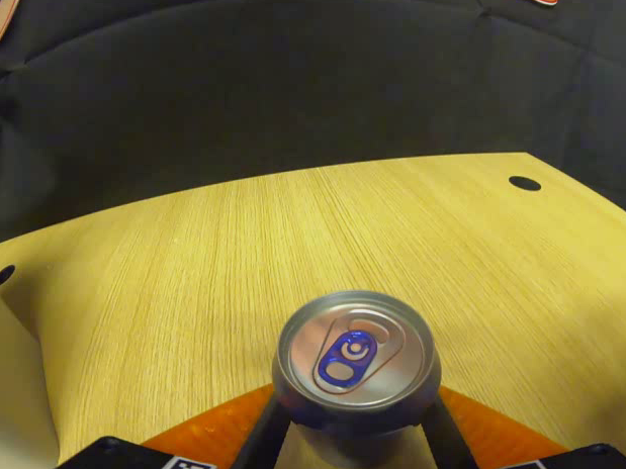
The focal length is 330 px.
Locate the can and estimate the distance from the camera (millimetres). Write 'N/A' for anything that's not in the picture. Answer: (355, 364), 103 millimeters
